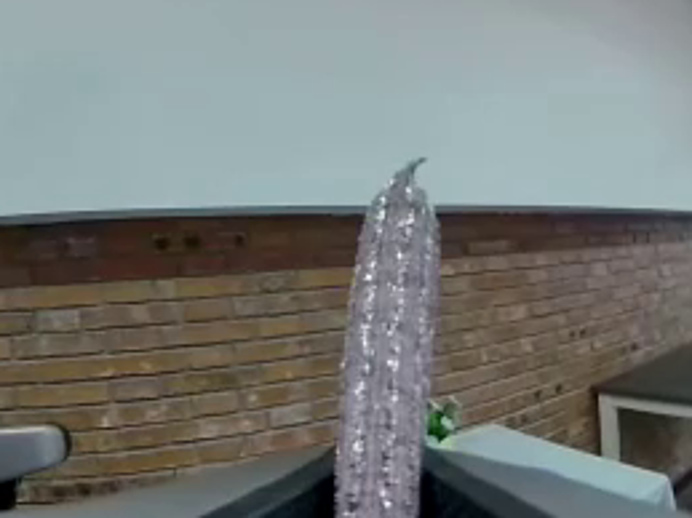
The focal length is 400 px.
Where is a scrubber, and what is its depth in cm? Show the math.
Position in the image: (383, 385)
Edges: (334, 460), (420, 466)
Apparent span = √((420 - 334)² + (466 - 460)²) = 86 px
Physical span ≈ 1.9 cm
Distance = focal length × physical span / apparent span = 400 × 1.9 / 86 = 8.8 cm
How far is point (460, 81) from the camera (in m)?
1.199
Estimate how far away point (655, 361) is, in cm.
154.6
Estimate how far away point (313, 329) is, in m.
1.047
